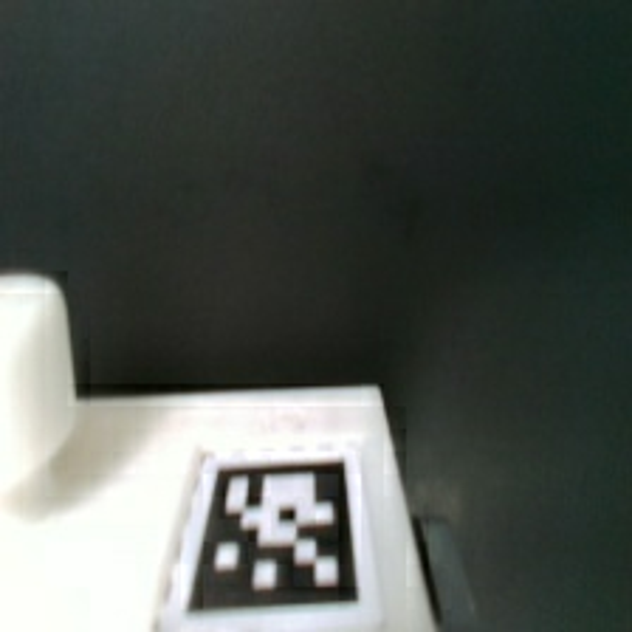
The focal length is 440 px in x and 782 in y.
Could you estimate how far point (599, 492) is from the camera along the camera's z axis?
10.5 cm

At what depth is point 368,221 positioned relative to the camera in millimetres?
91

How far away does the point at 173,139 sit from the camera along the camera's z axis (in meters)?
0.087

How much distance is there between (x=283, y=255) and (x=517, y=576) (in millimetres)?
71

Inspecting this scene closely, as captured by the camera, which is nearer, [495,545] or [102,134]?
[102,134]

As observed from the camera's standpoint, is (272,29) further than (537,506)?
No

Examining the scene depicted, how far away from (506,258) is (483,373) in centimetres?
1.5

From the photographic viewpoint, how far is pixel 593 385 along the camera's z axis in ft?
0.330

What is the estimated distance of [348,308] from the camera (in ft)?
0.309

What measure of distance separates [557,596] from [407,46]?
0.272 feet

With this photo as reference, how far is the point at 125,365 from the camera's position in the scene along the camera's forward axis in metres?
0.093

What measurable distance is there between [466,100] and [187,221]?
0.057m

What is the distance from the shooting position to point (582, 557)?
10.8cm

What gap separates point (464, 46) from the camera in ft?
0.286

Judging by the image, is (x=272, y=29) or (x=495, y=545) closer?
(x=272, y=29)

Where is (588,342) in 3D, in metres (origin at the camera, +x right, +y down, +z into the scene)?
(0.059, 0.004, 0.099)

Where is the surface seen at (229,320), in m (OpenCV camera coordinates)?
(-0.019, 0.001, 0.093)

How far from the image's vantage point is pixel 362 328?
0.095m

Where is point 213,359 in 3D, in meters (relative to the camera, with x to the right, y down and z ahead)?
(-0.023, 0.006, 0.094)

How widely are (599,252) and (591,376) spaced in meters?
0.016
